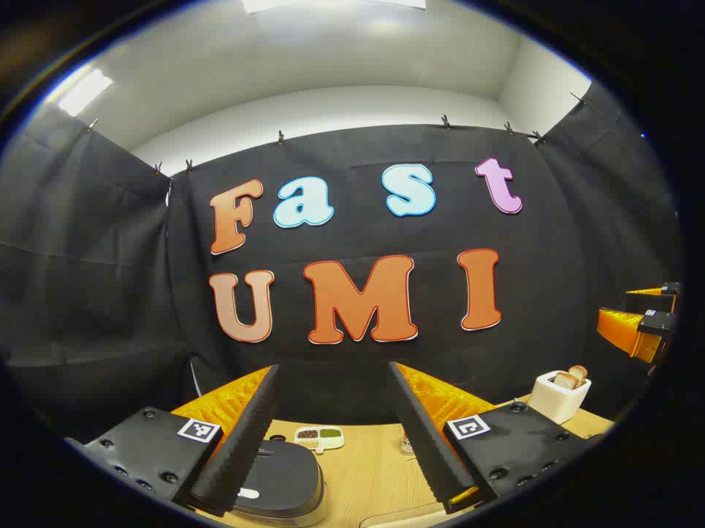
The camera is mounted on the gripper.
| nearer of the spot at (227, 122) and the spot at (443, 166) | spot at (443, 166) |
| range to the spot at (368, 274) (centimeters) | 75.5 |
| viewer distance to the spot at (373, 256) (centimeters) | 76.4 |
